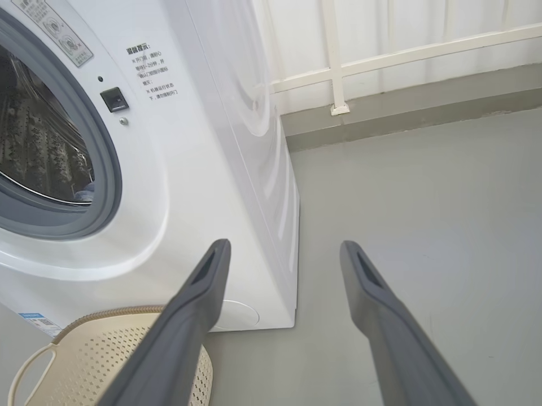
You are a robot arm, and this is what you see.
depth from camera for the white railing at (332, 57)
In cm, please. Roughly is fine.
around 95 cm

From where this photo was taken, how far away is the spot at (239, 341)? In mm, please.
around 529 mm

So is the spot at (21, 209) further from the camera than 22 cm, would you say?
yep

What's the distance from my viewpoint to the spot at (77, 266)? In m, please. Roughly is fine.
around 0.46 m

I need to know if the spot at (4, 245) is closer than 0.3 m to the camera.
nope

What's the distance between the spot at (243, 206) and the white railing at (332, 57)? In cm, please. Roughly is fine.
around 84 cm

